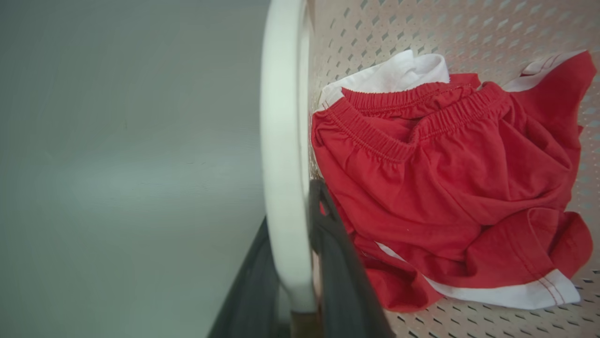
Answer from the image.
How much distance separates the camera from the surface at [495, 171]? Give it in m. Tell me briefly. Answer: 0.146 metres or so.
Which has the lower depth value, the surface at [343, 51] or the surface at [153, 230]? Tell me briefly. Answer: It looks like the surface at [343, 51] is nearer.
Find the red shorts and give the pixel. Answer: [445, 178]
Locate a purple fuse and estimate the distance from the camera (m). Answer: I can't see the purple fuse here.
